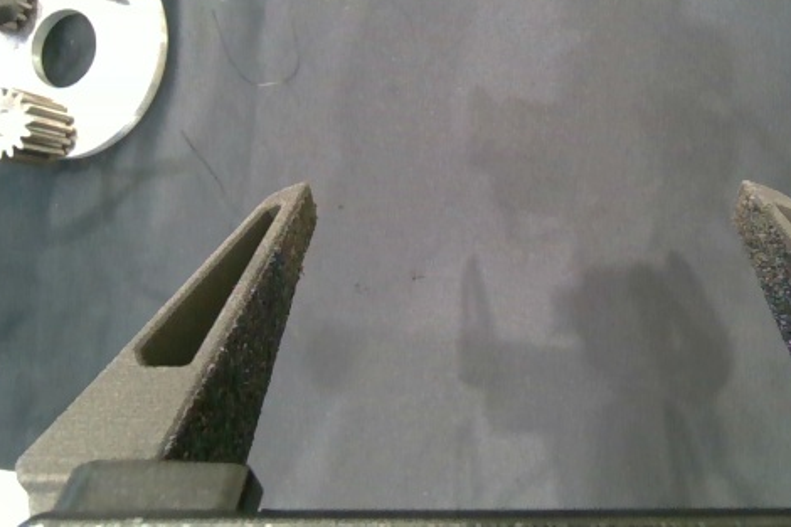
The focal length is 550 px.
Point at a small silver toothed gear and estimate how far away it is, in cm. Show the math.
Position in the image: (22, 132)
Edges: (23, 91), (23, 159)
Size in the image = 159 - 91 = 68 px
Physical size: about 3.9 cm
Distance from the camera = focal length * physical size / size in the image = 550 * 3.9 / 68 = 31.5 cm
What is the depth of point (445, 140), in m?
0.290
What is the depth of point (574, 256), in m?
0.272
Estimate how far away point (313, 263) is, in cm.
30.2
